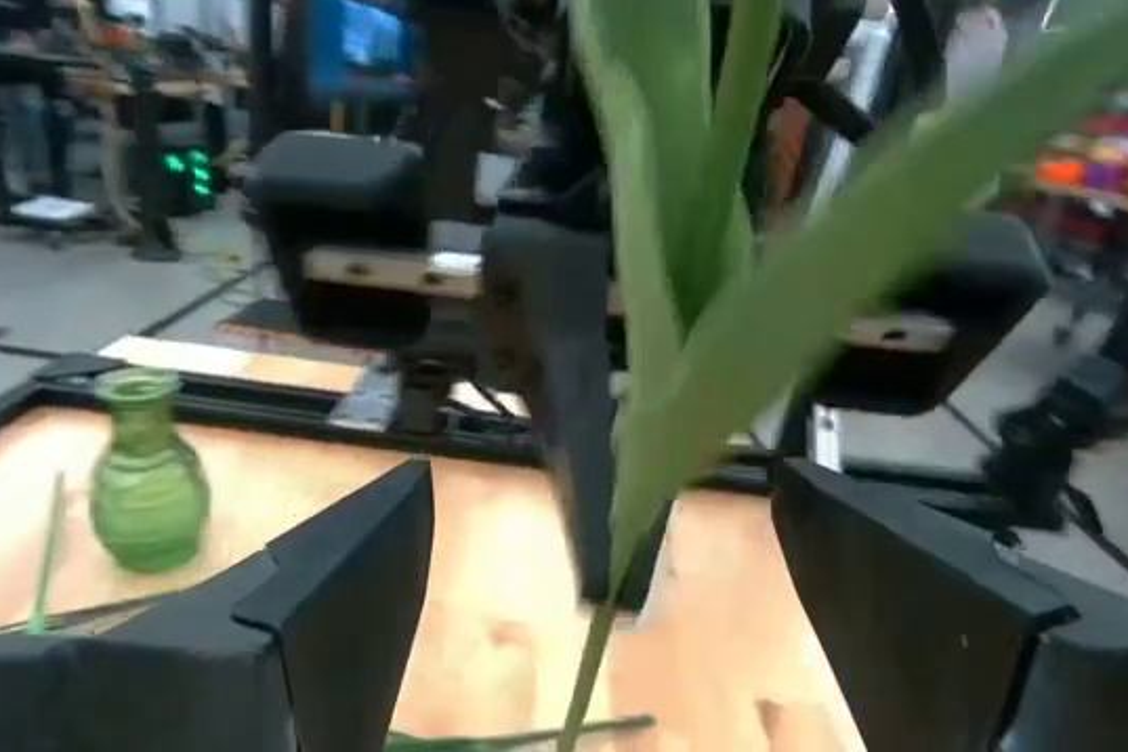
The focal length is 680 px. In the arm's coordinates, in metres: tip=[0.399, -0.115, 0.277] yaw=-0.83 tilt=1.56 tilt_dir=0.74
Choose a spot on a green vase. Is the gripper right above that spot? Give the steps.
Green vase: at (150, 488)
Where the gripper would land: below the picture
Error right in the picture ≈ -0.240 m
Error up in the picture ≈ 0.294 m
Picture right, in the arm's axes = (cos(yaw), sin(yaw)) = (cos(-0.83), sin(-0.83)) = (0.675, -0.738)
Picture up, in the arm's axes = (-sin(yaw), cos(yaw)) = (0.738, 0.675)
Move = error right · picture right + error up · picture up = -0.240 · (0.675, -0.738) + 0.294 · (0.738, 0.675) = (0.055, 0.376) m
Goal = tip + move = (0.399, -0.115) + (0.055, 0.376) = (0.454, 0.261) m
Distance to move = √(0.055² + 0.376²) = 0.380 m
Lined up (within 0.02 m)? 0.380 ≥ 0.02, so no
